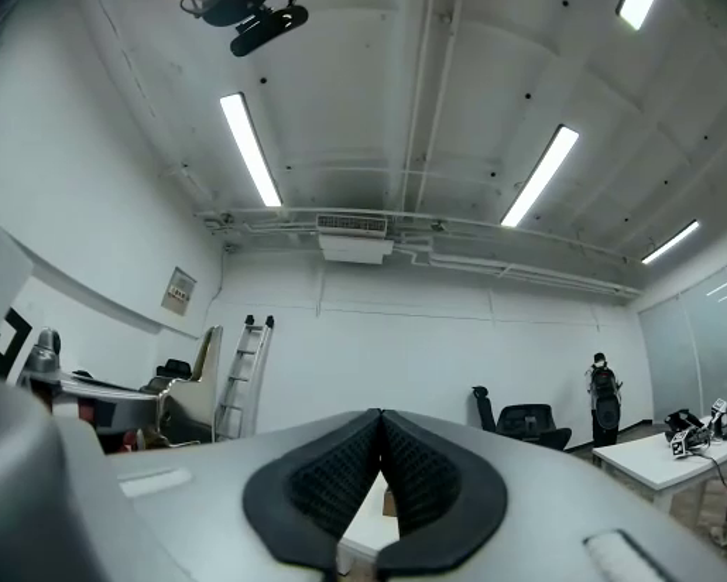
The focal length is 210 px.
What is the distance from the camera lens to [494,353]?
6.525m

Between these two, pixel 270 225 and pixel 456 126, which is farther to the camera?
pixel 270 225

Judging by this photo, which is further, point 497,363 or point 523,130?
point 497,363

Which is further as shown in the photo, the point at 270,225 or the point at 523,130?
the point at 270,225

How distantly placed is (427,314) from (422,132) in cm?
565.0

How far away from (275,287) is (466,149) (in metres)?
7.961

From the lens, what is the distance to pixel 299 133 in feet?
16.669

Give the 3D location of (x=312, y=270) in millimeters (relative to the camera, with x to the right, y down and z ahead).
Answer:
(-1994, -813, 8329)

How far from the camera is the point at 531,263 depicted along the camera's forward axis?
7.400 metres

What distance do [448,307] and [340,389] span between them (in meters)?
4.709

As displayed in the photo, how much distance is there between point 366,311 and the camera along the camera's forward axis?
7492 millimetres

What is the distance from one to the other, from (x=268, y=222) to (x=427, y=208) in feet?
18.720

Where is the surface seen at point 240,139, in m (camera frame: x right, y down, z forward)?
(-2.496, -3.094, 3.596)

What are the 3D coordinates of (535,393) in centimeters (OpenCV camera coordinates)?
(610.1, 355.8, 574.4)

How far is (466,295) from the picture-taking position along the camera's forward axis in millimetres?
7576

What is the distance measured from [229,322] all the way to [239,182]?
5020 millimetres

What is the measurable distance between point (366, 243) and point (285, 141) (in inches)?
150.67

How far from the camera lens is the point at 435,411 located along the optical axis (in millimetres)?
5856

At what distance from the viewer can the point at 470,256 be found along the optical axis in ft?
22.758

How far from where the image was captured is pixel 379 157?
5.632 m

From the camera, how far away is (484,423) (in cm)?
485.3
